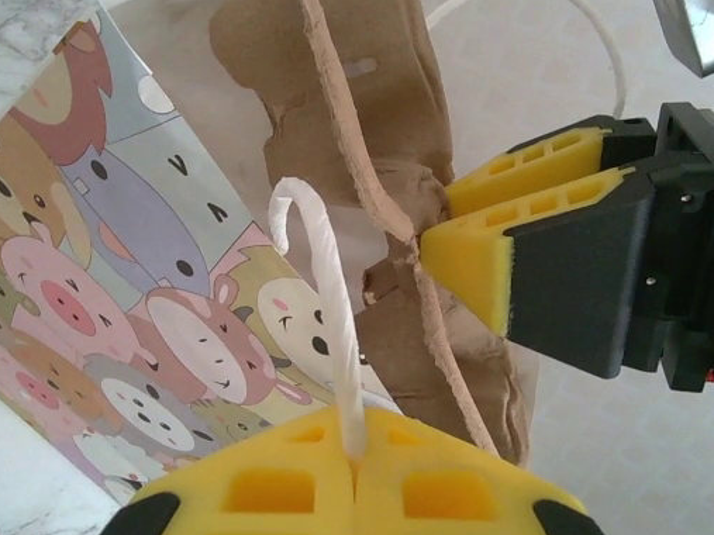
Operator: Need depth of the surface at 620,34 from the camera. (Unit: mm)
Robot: The camera is 549 mm from the surface at 620,34.
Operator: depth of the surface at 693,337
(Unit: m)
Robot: I'd estimate 0.153 m.
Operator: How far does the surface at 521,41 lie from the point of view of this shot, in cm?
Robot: Approximately 60.1 cm.
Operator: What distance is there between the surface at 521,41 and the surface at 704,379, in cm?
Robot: Roughly 52.8 cm.
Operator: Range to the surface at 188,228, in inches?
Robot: Looks like 5.6 in.
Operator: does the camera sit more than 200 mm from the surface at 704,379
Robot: nope
